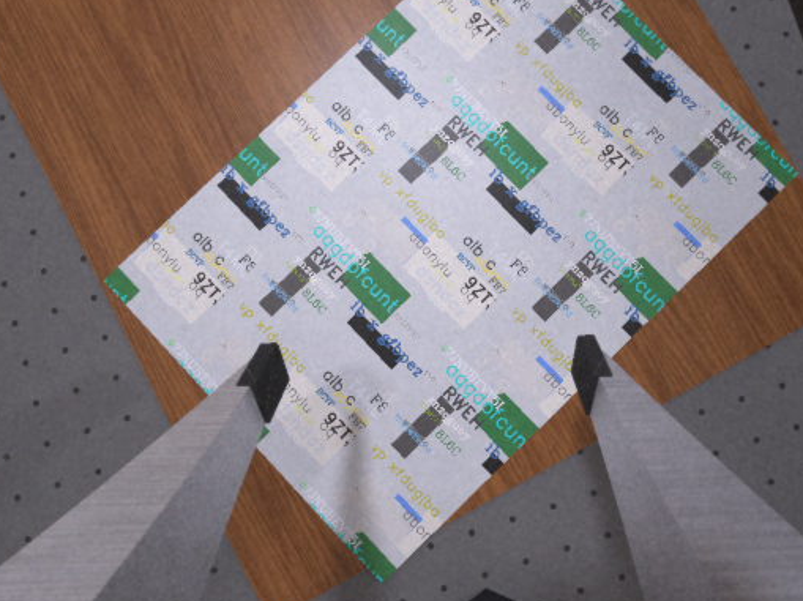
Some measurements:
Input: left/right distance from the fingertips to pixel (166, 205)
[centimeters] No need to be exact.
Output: About 14 centimeters left.
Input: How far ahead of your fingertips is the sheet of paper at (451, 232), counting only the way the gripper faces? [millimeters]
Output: About 85 millimeters.
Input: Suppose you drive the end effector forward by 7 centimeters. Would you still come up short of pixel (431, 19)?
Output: Yes
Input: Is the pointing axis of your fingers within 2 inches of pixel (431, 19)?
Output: No
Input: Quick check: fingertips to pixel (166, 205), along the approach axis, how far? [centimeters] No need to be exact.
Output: Looks like 10 centimeters.
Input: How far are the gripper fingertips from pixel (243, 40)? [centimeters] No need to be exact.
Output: About 20 centimeters.
